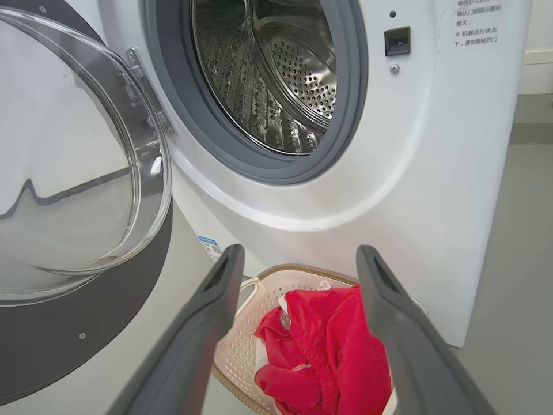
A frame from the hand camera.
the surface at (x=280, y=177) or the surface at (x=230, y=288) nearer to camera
The surface at (x=230, y=288).
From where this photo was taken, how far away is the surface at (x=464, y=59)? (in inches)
9.3 inches.
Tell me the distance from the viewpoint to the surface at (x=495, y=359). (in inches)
17.3 inches.
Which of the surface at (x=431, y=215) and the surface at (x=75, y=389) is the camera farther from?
The surface at (x=75, y=389).
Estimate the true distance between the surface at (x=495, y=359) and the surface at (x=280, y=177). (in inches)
19.2 inches.
